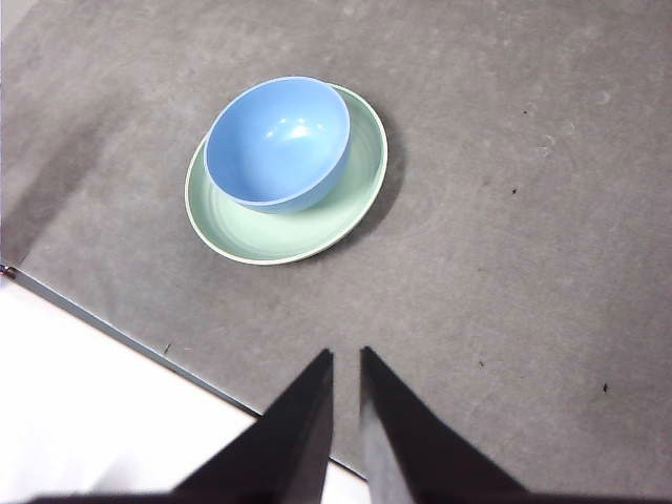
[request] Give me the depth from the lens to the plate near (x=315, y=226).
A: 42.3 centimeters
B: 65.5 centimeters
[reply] A
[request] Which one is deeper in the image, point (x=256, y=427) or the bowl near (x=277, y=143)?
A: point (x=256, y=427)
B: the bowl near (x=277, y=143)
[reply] B
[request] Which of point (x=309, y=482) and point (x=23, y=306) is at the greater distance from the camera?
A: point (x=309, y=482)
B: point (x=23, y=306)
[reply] B
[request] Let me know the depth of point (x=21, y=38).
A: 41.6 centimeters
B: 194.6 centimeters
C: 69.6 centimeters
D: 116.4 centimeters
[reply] C
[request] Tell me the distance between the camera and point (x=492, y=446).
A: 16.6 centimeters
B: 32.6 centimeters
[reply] B
